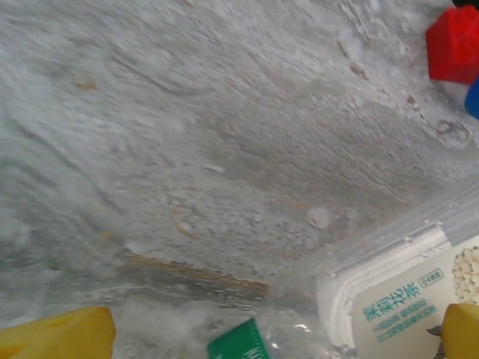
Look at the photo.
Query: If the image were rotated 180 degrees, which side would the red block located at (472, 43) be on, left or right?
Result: Left.
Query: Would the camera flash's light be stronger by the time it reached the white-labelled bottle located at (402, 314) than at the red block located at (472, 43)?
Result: Yes.
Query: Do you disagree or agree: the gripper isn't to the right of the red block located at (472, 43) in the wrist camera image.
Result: Agree.
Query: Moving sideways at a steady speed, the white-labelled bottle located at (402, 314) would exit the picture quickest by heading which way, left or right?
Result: Right.
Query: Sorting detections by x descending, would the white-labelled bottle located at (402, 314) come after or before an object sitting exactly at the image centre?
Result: Before.
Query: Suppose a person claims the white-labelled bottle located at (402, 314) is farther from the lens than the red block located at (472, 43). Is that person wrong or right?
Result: Wrong.
